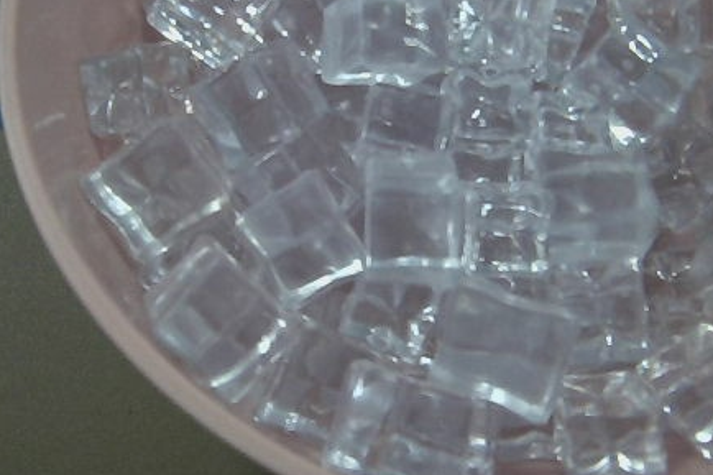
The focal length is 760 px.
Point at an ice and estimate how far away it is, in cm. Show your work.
Location: (214, 319)
Edge pixels: (170, 274), (266, 371)
Apparent span = sqrt((266 - 170)^2 + (371 - 274)^2) = 136 px
Actual span ≈ 2.6 cm
Distance = focal length * actual span / apparent span = 760 * 2.6 / 136 = 14.5 cm
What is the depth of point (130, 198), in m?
0.15
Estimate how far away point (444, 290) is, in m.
0.16
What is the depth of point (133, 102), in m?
0.17
